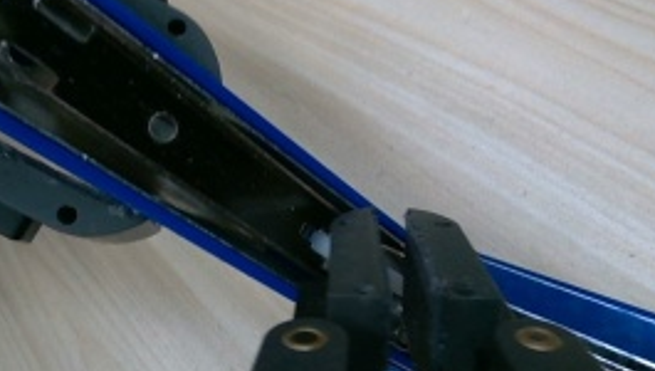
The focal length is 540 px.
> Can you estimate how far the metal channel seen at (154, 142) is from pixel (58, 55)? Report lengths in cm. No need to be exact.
2 cm
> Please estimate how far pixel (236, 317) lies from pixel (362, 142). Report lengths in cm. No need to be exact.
7 cm
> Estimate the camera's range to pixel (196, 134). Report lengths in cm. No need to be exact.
10 cm
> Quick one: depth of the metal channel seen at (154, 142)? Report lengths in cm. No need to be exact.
9 cm
